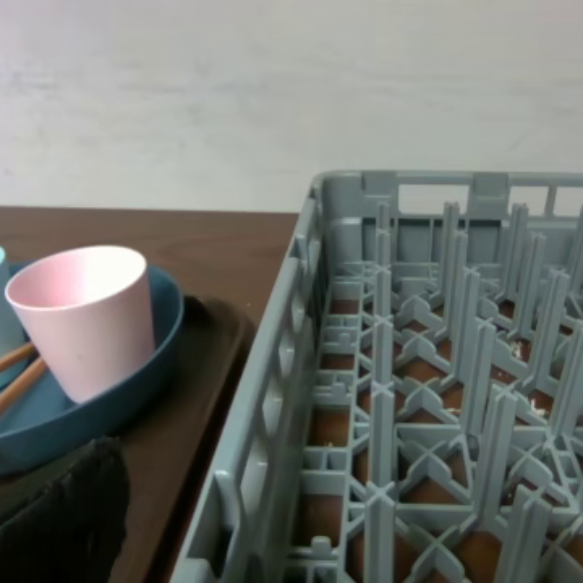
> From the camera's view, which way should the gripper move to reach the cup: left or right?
Left.
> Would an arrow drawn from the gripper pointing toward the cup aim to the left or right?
Left.
